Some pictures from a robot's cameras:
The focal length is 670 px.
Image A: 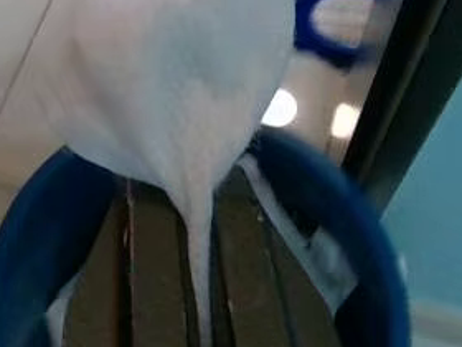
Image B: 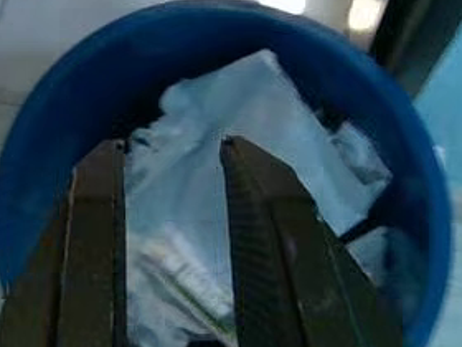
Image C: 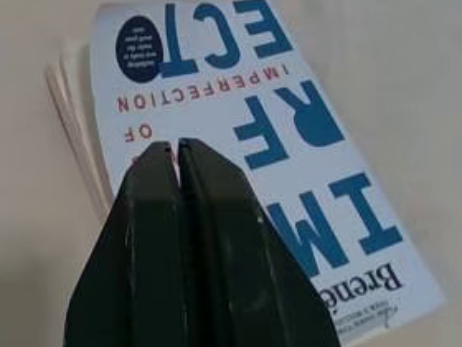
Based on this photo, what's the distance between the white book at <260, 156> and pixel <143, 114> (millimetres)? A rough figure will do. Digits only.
65

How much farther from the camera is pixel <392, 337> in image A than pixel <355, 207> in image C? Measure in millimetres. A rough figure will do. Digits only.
113

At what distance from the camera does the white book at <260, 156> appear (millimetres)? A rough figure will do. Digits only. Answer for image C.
354

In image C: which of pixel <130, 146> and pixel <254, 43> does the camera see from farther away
pixel <254, 43>

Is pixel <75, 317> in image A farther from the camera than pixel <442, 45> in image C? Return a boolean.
False

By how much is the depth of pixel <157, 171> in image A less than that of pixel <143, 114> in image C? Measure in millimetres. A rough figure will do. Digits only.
249

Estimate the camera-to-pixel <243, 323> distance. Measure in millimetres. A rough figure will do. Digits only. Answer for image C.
71

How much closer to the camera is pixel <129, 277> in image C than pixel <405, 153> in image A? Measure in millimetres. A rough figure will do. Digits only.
371

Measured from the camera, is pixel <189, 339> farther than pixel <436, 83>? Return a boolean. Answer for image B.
True

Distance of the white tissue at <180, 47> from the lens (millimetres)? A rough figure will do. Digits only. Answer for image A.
87

